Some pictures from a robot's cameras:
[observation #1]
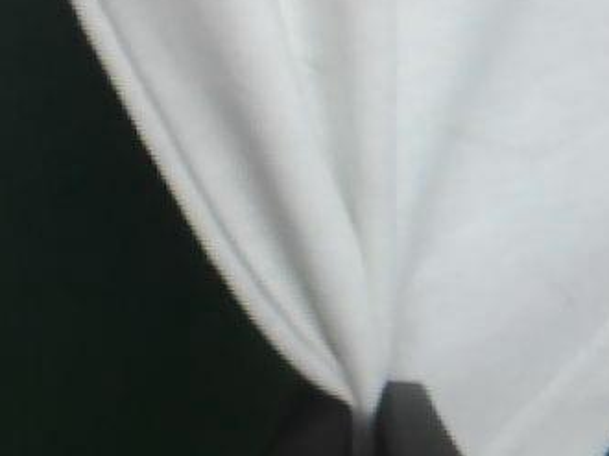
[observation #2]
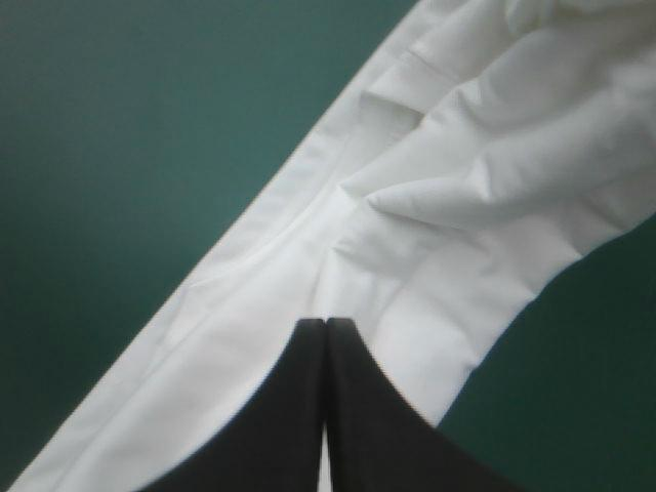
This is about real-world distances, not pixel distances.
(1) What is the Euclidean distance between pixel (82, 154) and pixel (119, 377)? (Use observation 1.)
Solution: Straight line: 43 millimetres.
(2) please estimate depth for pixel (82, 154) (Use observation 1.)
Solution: I'd estimate 163 millimetres.
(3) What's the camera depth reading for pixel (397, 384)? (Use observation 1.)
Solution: I'd say 115 millimetres.
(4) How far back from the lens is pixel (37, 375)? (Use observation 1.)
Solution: About 172 millimetres from the camera.
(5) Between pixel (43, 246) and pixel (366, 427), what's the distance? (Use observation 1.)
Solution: Estimated: 82 millimetres.
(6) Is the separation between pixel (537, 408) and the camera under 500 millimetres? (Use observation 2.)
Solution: Yes
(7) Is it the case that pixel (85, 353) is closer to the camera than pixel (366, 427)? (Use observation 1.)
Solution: No
